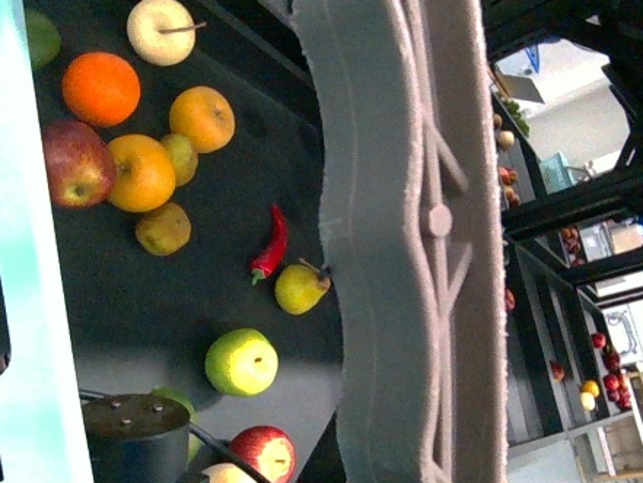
Query: Looking at this image, is the green apple at pixel <242, 361> too wide for a gripper whose fingers open to 5 centimetres?
Result: Yes
Query: Which is it in the photo: is the green apple at pixel <242, 361> up or down from the red chili at pixel <267, 264>?
Result: Down
